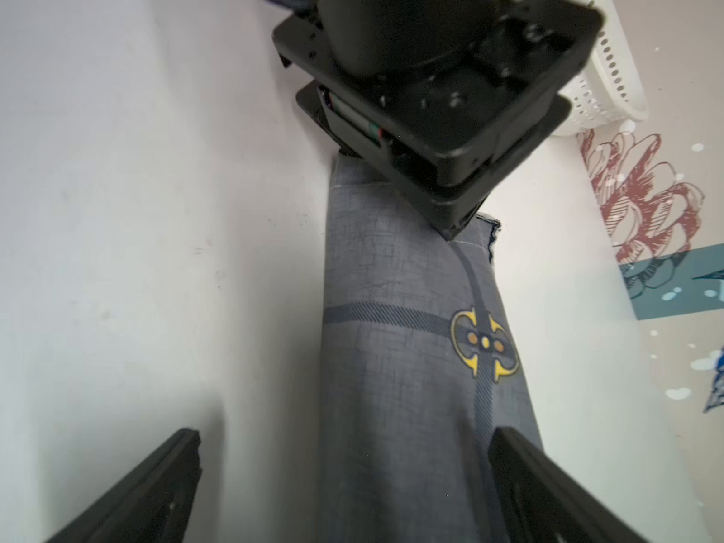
[INFO] the surface at <11, 129> depth estimate (millimeters): 96
[INFO] distance from the pillowcase near <402, 328> to the surface at <457, 275> (millimeters): 39
[INFO] the pillowcase near <402, 328> z distance from camera (millimeters): 129
[INFO] measured distance the surface at <428, 350> to the surface at <30, 207> (millimeters): 151
[INFO] the surface at <509, 299> range from camera (millimeters): 283
[INFO] the surface at <226, 279> depth estimate (millimeters): 131
[INFO] distance from camera to the surface at <457, 275> (millimeters): 147
[INFO] depth reading for the surface at <30, 207> (millimeters): 96
